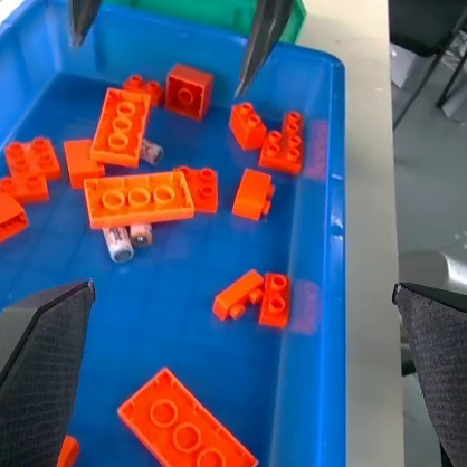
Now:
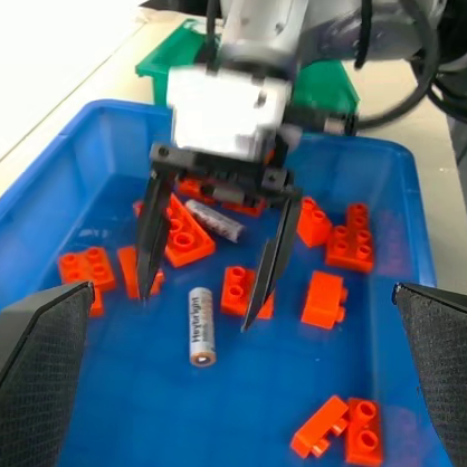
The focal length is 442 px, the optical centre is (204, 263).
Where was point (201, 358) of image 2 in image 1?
[139, 237]
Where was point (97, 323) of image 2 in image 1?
[43, 209]
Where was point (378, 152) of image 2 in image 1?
[315, 63]
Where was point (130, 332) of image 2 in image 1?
[73, 216]
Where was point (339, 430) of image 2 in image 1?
[254, 298]
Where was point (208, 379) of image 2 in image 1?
[145, 259]
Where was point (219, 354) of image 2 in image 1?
[155, 237]
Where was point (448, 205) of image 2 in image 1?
[377, 120]
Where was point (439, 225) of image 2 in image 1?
[366, 137]
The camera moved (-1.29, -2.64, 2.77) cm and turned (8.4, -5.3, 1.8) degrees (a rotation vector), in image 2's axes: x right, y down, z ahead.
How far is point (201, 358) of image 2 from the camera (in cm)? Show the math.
Match in image 1: (139, 237)
Lens distortion: small
Without the rotation = (139, 237) rotated by (-8.4, 5.3, -1.8) degrees = (181, 303)
Shift in y = 303 - 358 = -55 px
Pixels from centre = 303 - 263 = 40 px
Depth = (focal length * move down - pixels from centre * move ahead) / shift = (442 * (-2.64) - 40 * 2.77) / (-55) = (-1166.88 - 110.8) / (-55) = -1277.68 / (-55) = 23.2 cm
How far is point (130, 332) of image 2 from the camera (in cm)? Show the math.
Match in image 1: (73, 216)
Lens distortion: small
Without the rotation = (73, 216) rotated by (-8.4, 5.3, -1.8) degrees = (117, 285)
Shift in y = 285 - 332 = -47 px
Pixels from centre = 285 - 263 = 22 px
Depth = (focal length * move down - pixels from centre * move ahead) / shift = (442 * (-2.64) - 22 * 2.77) / (-47) = (-1166.88 - 60.94) / (-47) = -1227.82 / (-47) = 26.1 cm
